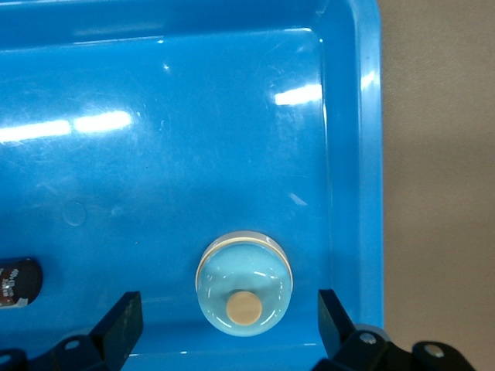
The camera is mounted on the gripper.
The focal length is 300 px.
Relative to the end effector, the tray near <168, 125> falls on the left.
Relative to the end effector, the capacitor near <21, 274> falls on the left.
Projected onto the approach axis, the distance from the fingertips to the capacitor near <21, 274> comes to 2.6 cm.
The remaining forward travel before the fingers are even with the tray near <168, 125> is 4.1 cm.
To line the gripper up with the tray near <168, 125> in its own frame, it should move 4.1 cm to the left and 9.5 cm up.
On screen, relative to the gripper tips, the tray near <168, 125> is higher.
